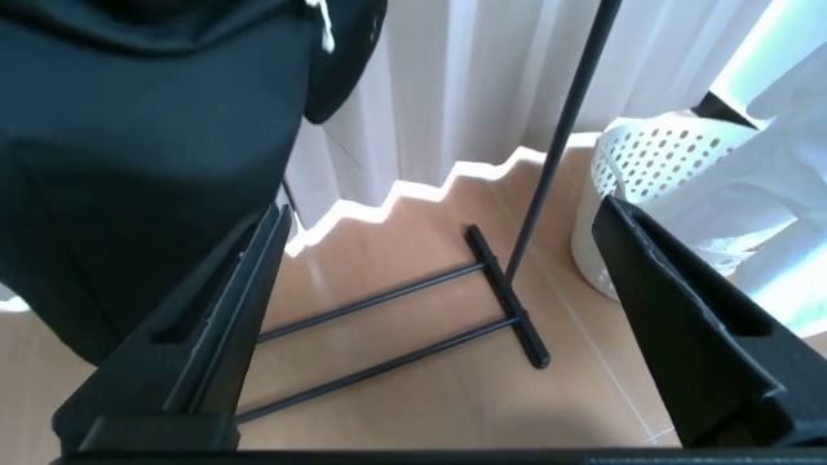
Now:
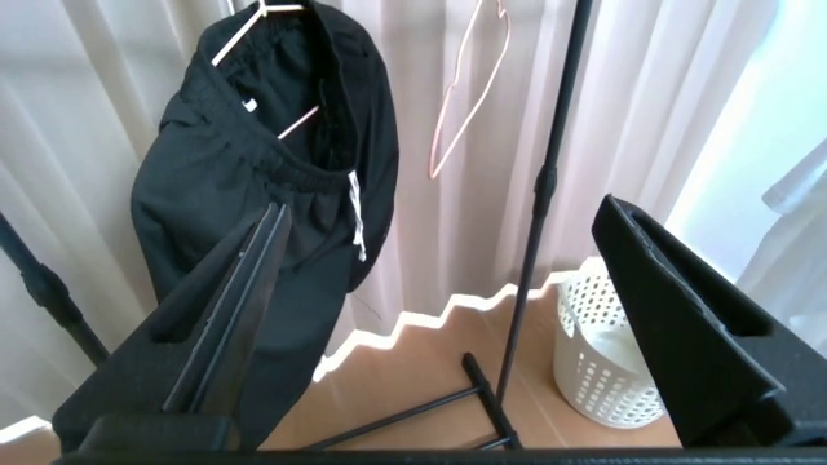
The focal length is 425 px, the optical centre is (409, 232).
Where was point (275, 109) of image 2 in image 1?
out of view
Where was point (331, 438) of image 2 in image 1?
[311, 319]
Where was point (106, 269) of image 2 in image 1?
out of view
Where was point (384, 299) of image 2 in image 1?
[374, 164]
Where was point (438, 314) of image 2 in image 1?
[439, 185]
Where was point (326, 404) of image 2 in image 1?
[303, 283]
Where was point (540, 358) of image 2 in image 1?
[557, 233]
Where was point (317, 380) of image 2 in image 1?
[293, 254]
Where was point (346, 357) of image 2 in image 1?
[329, 231]
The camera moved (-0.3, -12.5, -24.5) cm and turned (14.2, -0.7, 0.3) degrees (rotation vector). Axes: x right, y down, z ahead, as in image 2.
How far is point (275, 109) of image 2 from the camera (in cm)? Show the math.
In image 1: out of view, so can't triangulate
Depth by eye ≈ 52.8 cm
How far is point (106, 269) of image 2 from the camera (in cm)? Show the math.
In image 1: out of view, so can't triangulate
Depth by eye ≈ 96.4 cm
